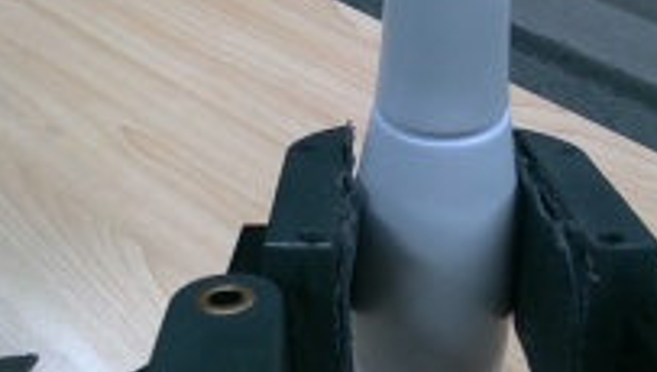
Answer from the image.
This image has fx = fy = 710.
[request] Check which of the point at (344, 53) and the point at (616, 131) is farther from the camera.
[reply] The point at (616, 131) is more distant.
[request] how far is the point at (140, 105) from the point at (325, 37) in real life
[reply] 0.132 metres or so.
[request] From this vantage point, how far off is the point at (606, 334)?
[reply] The camera is 0.074 metres from the point at (606, 334).
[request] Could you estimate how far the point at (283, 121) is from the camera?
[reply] Approximately 0.430 metres.
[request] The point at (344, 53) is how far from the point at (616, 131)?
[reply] Around 0.920 metres.
